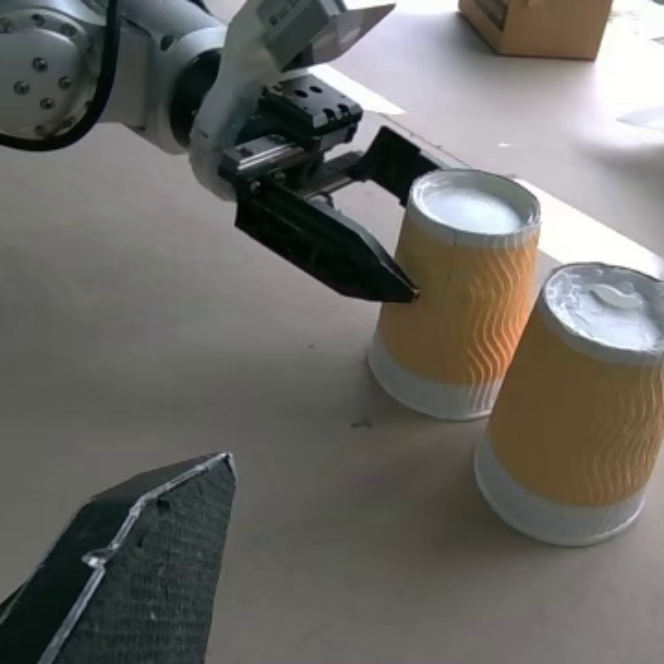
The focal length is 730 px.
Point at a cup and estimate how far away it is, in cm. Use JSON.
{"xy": [441, 351], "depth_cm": 29.9}
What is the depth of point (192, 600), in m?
0.086
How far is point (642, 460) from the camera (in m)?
0.265
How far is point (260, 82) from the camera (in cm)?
28.3
